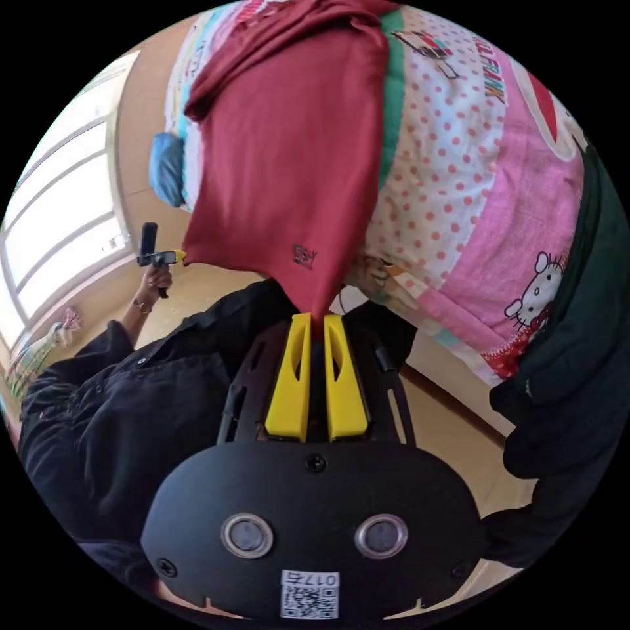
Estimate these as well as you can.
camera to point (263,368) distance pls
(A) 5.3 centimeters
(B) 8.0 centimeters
(B)
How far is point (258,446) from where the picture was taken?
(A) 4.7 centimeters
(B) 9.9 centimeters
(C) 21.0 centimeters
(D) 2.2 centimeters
(A)
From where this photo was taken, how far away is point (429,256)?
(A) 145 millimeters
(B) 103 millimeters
(A)
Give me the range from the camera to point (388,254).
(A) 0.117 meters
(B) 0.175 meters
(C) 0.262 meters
(B)
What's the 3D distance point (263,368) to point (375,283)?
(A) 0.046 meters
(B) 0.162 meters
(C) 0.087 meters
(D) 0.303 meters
(B)
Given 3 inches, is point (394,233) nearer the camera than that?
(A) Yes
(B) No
(B)
